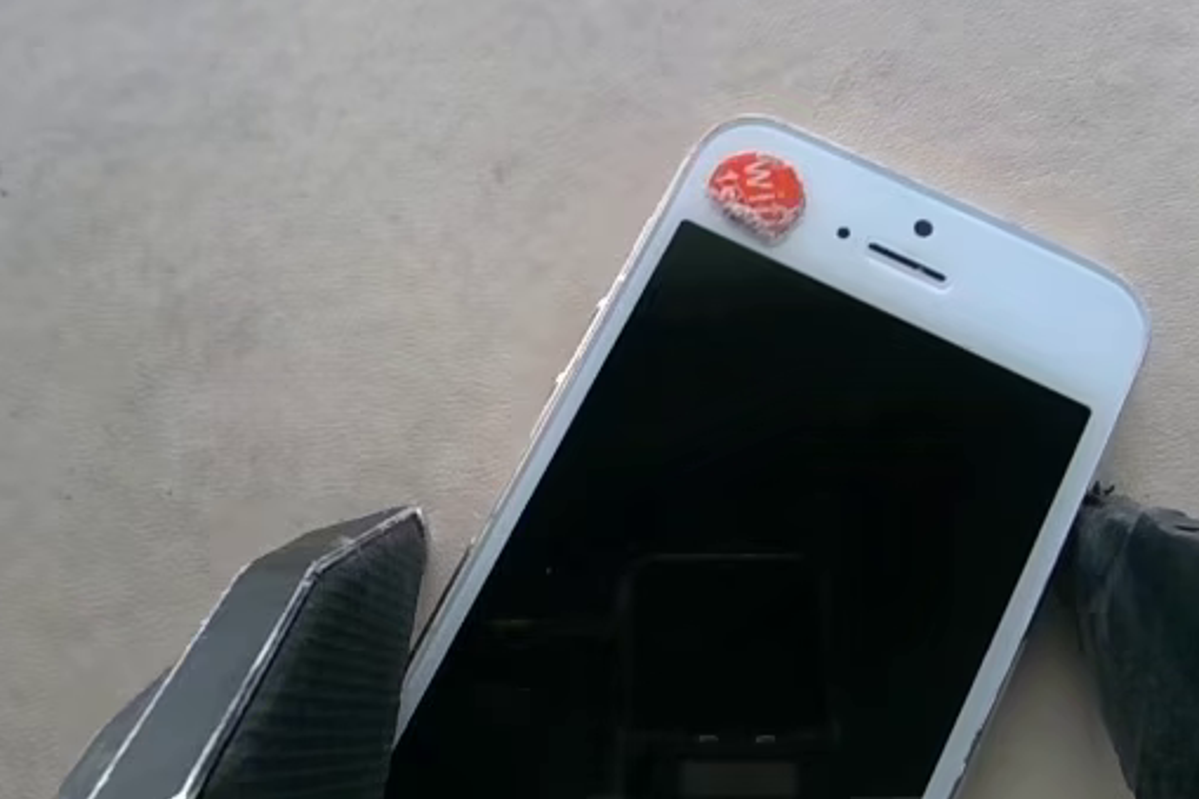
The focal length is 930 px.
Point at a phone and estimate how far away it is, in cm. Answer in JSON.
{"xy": [863, 338], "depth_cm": 10.7}
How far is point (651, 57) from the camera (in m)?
0.12
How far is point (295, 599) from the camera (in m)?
0.07
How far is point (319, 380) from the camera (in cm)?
11.2
